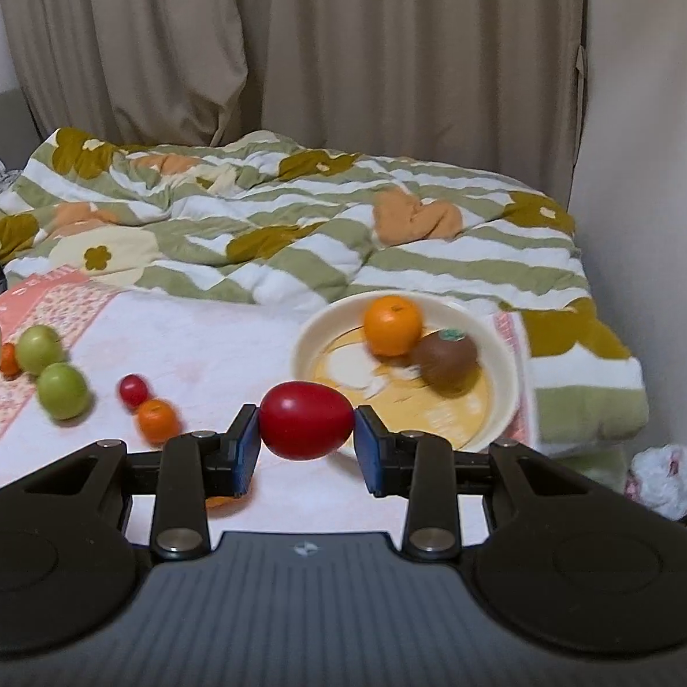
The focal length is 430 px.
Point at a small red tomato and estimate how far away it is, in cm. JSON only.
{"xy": [305, 420], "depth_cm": 13.0}
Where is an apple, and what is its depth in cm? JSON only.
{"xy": [39, 346], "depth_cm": 37.7}
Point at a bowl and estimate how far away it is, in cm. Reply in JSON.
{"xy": [338, 318], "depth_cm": 41.4}
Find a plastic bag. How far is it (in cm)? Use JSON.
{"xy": [656, 485], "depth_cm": 48.9}
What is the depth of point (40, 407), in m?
0.366
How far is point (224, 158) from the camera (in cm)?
128.7
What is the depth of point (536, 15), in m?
0.943
